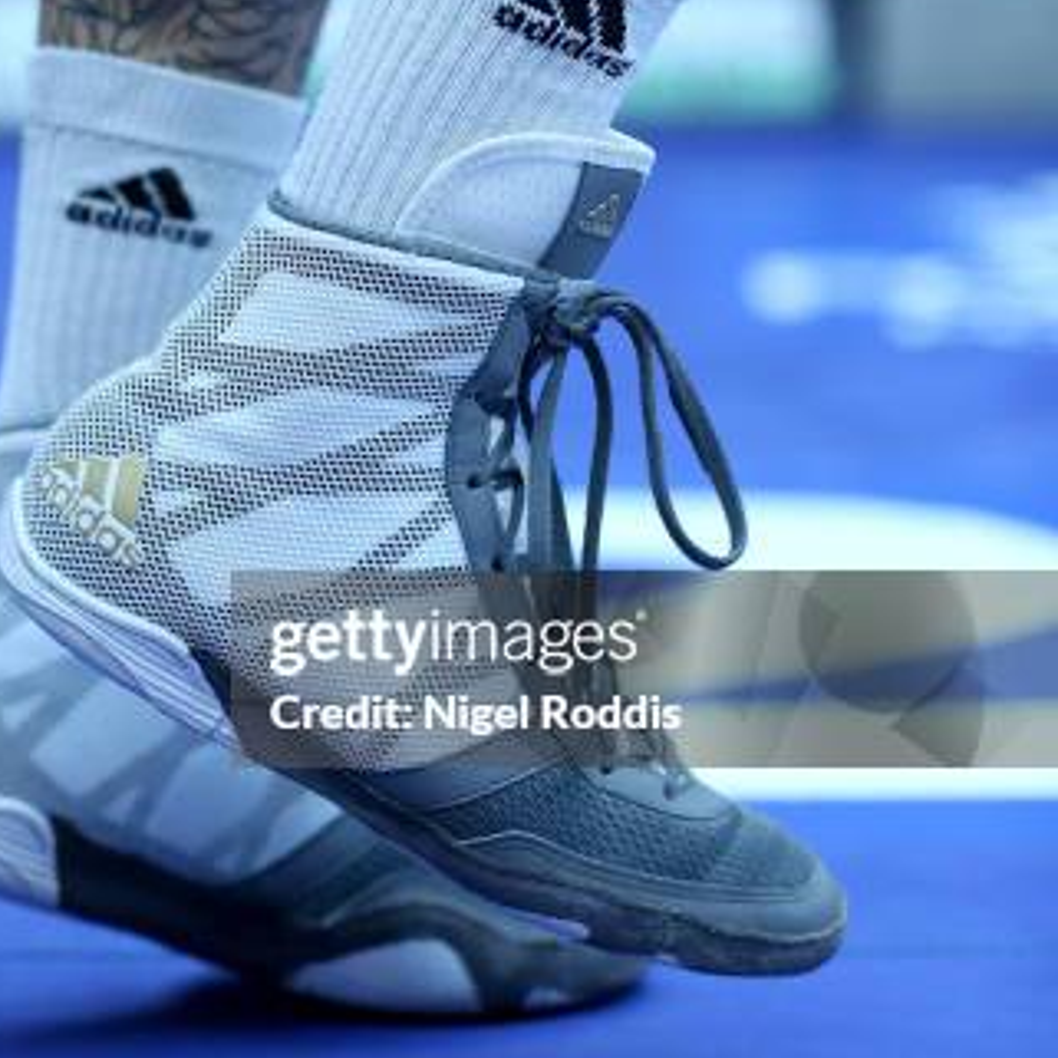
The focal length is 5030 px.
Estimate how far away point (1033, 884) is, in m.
1.865
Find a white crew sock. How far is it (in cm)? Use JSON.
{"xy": [492, 11], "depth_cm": 159.0}
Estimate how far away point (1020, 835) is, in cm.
193.0
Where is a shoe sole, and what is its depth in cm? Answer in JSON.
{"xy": [347, 792], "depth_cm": 163.3}
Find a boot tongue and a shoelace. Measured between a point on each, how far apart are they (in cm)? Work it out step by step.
Boot tongue: at (532, 202), depth ≈ 160.1 cm
Shoelace: at (548, 482), depth ≈ 164.0 cm
Gap across the image ≈ 9.1 cm
Depth gap = 164.0 − 160.1 = 3.9 cm
Straight-line distance = √(gap across the image² + depth gap²) = √(9.1² + 3.9²) = 9.9 cm
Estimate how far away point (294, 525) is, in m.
1.617
